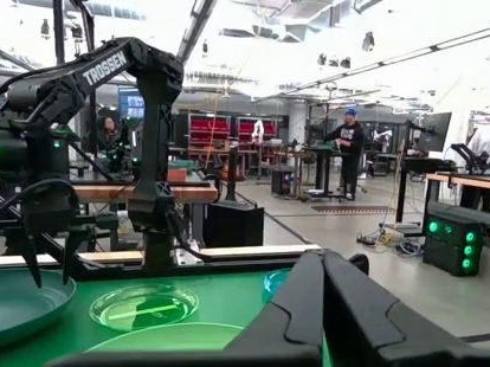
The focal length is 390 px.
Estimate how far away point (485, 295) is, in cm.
291.2
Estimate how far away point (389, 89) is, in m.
5.474
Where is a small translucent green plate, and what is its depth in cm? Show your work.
Pixel: (141, 307)
Endpoints: (90, 315), (196, 298)
Apparent size = √((196 - 90)² + (315 - 298)²) = 107 px
Actual size ≈ 15.5 cm
Distance = focal length × actual size / apparent size = 390 × 15.5 / 107 = 56.5 cm
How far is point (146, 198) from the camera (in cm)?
68.6
